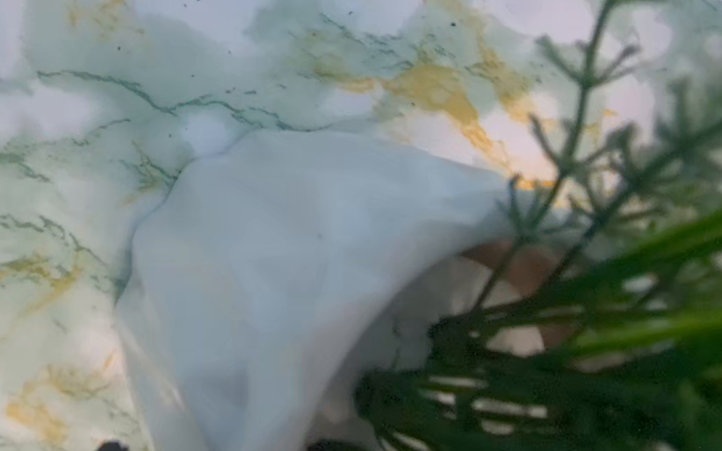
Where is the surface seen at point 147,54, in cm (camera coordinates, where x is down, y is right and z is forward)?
(-4.0, -5.2, 13.5)

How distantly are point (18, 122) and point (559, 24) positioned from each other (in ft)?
0.56

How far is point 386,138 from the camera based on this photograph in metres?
0.18

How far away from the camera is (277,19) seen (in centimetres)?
15.3

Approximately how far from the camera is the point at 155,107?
0.14m

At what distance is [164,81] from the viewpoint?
5.48 inches

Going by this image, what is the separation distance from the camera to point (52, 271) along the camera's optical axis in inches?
5.23

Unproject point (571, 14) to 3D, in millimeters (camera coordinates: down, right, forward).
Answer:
(-66, 65, 210)

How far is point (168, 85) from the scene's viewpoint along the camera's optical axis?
14.0cm

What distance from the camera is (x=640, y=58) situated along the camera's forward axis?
231 millimetres

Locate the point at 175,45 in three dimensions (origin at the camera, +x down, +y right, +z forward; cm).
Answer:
(-4.3, -4.6, 13.9)

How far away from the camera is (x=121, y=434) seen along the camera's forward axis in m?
0.15

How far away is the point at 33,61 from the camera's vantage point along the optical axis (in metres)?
0.12
